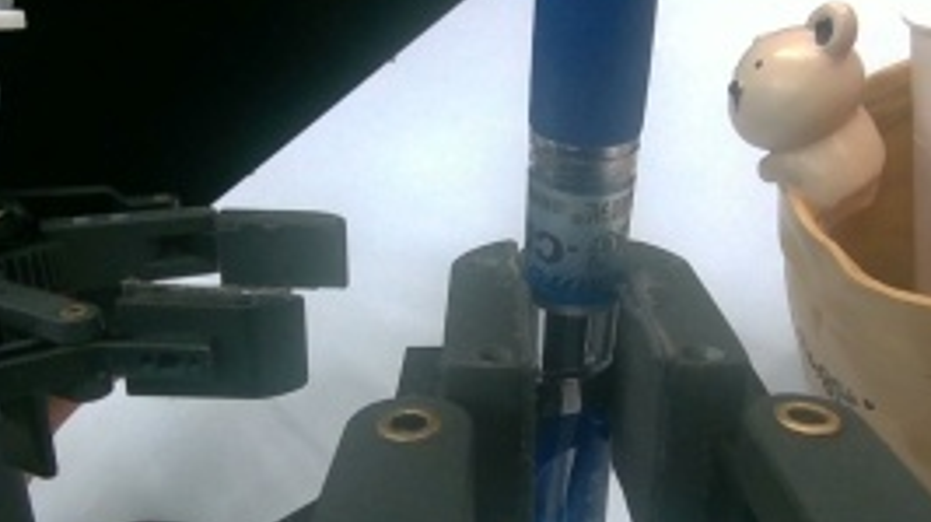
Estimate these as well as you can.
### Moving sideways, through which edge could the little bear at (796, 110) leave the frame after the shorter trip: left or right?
Right

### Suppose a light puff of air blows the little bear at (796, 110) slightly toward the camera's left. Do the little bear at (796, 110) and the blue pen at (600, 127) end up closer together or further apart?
Closer together

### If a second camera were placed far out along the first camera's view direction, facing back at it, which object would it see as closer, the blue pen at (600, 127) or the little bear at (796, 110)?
The little bear

